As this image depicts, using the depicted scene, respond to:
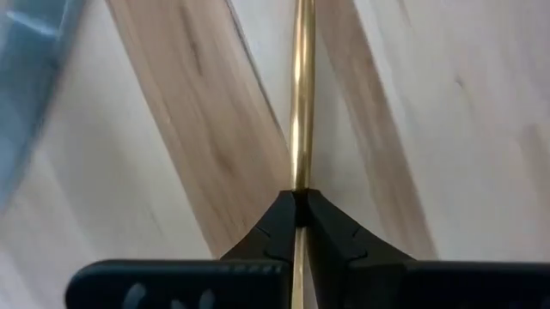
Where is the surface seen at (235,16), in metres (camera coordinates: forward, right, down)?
(0.100, -0.015, -0.051)

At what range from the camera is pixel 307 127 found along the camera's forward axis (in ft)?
0.337

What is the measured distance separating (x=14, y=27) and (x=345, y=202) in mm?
135

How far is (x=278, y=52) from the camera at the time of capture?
0.335 feet

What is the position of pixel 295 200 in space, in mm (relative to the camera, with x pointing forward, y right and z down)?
(98, 6, 15)

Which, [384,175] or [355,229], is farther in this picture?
[384,175]

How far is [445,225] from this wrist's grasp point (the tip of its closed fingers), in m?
0.058

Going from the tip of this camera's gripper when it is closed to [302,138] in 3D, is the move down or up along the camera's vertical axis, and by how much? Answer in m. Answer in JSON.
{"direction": "up", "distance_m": 0.026}

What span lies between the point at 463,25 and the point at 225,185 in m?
0.109

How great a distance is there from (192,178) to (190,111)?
0.99 inches

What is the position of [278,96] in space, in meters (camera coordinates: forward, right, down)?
(0.104, 0.001, -0.023)

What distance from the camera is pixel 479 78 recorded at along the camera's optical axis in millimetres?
106

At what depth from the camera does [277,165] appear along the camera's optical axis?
106mm

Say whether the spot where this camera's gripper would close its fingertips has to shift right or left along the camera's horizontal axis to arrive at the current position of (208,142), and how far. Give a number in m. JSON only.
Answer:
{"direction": "left", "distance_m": 0.036}

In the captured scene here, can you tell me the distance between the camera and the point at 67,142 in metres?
0.102

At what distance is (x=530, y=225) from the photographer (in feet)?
0.371

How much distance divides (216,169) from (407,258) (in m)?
0.071

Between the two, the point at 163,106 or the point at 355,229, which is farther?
the point at 163,106

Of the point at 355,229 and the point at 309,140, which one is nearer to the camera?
the point at 355,229

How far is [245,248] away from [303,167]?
48 mm

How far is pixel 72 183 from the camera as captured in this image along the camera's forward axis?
4.07 inches

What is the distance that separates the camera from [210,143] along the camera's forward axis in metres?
0.104

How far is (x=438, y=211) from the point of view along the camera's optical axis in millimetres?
111

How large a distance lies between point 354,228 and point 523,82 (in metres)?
0.096

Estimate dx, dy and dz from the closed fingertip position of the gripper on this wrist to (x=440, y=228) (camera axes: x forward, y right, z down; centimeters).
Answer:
(0.2, 5.6, 1.0)
